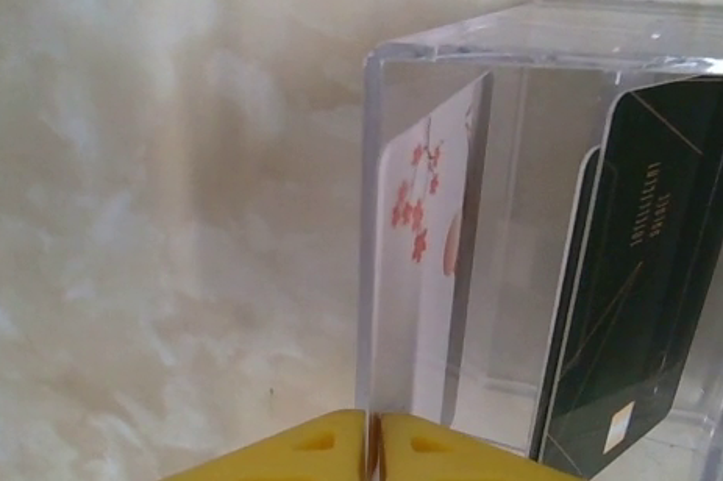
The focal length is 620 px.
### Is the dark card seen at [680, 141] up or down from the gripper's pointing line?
up

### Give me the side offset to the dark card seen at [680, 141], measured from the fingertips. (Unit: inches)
1.9 right

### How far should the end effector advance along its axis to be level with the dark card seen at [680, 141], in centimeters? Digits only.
2.5

